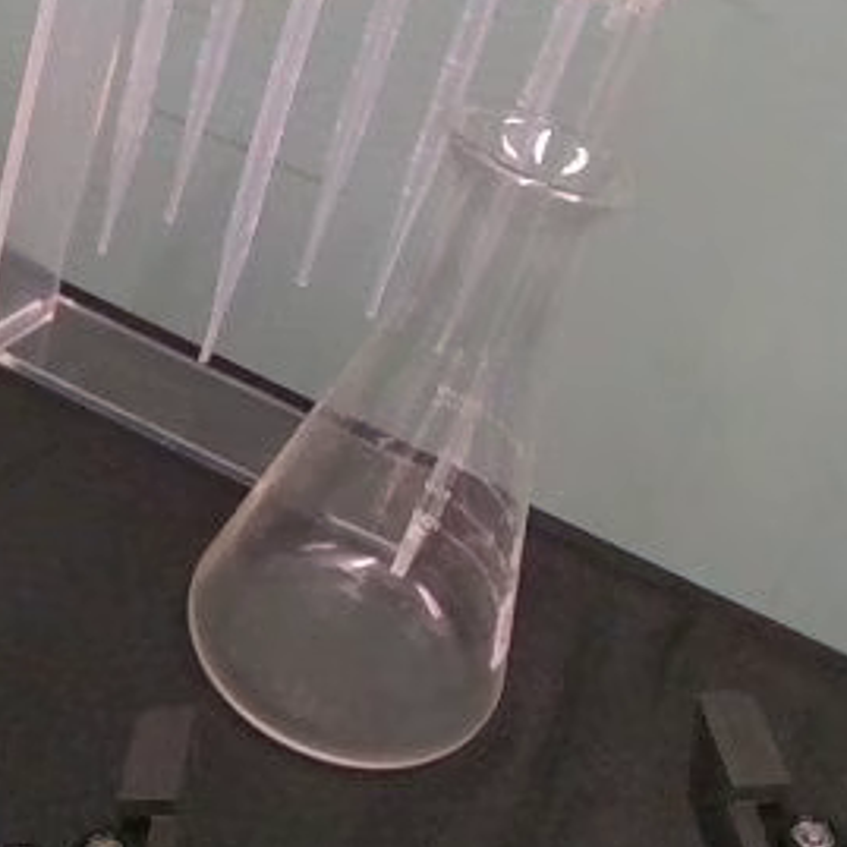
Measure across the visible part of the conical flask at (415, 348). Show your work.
Actual size ≈ 15.7 cm
Edges: (317, 758), (471, 115)
Apparent size = √((471 - 317)² + (758 - 115)²) = 661 px
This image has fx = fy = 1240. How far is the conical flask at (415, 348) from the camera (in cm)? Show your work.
Depth = focal length × actual size / apparent size = 1240 × 15.7 / 661 = 29.5 cm
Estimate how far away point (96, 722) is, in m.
0.287
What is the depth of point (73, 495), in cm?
35.3
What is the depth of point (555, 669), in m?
0.356
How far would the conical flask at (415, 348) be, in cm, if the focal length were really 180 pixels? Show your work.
Depth = focal length × actual size / apparent size = 180 × 15.7 / 661 = 4.3 cm
